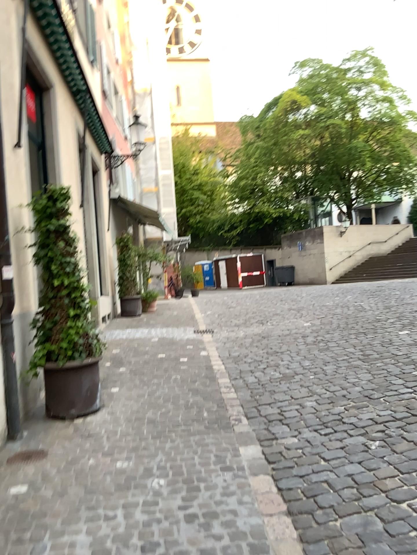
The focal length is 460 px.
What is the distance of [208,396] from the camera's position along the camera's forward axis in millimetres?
4598

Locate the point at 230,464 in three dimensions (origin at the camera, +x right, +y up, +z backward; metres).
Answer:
(0.14, -1.27, -3.12)

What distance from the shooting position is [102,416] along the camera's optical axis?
4.16 m

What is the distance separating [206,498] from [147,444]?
0.93 metres

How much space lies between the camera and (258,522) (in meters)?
2.45

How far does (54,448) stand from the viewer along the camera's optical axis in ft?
11.5

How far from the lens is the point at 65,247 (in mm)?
4398

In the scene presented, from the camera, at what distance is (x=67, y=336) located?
167 inches

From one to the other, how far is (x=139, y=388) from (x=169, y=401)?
576 millimetres

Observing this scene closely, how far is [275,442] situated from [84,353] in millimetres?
1962

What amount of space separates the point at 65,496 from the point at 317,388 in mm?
2674

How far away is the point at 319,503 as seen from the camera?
102 inches

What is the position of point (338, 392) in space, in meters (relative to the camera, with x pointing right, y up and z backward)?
(1.24, -1.12, -4.42)

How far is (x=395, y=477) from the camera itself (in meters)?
2.75

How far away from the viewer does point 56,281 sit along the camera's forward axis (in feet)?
14.2

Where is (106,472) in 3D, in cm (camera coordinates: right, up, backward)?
(-69, -131, -308)

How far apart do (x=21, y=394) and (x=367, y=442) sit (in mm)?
3070
